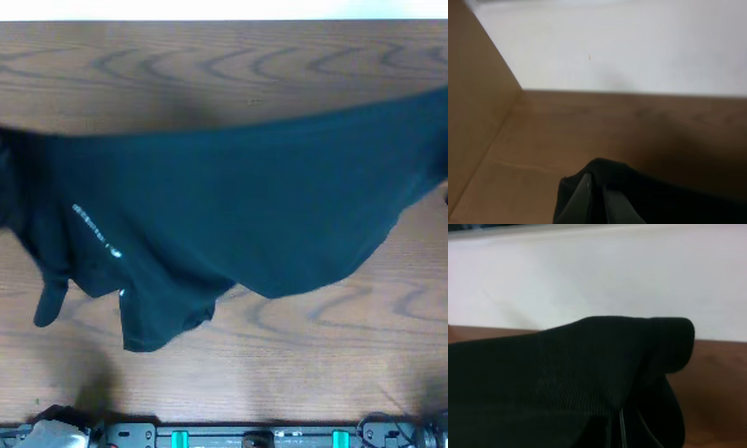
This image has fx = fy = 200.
1. Pixel x=699, y=407 further away than pixel x=622, y=402?
1: Yes
2: No
1
2. Pixel x=451, y=233 is less than 0.5 m from camera, true?
1: Yes
2: No
2
3. How much distance separates the camera from pixel x=677, y=270?
1: 0.11 m
2: 0.51 m
3: 0.23 m
2
4. Work out whether pixel x=460, y=272 or pixel x=713, y=389 is the more distant one.
1: pixel x=713, y=389
2: pixel x=460, y=272
2
5. Tell me the distance from the viewpoint to pixel x=492, y=337.
1: 2.19 m
2: 0.91 m
3: 1.41 m
2
6. Please determine how far apart pixel x=677, y=270 and pixel x=699, y=407 are.
1: 0.36 m
2: 0.61 m
1
7. Between pixel x=451, y=233 and pixel x=622, y=402, how far is it?
1: 1.54 m
2: 0.83 m
3: 2.84 m
4: 0.45 m
2
